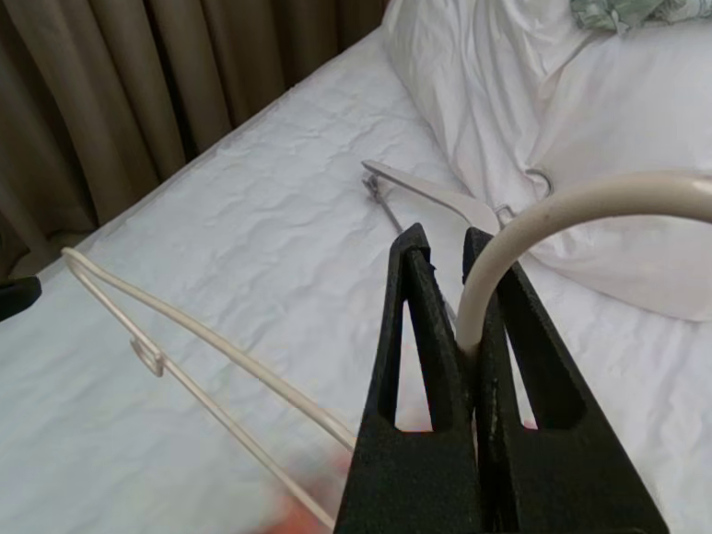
(1) What's the 3D distance the surface at (x=307, y=83) to the surface at (x=303, y=145) in centimetres? Round it.
Solution: 19
(2) What's the 3D distance the surface at (x=176, y=124) to the surface at (x=586, y=298) in centimetres? Round it.
Solution: 126
(3) What's the 3D distance the surface at (x=659, y=7) to the surface at (x=287, y=205) in centimetres? Round it.
Solution: 61
(4) which one is more distant the surface at (x=307, y=83) or the surface at (x=586, y=298)
Solution: surface at (x=307, y=83)
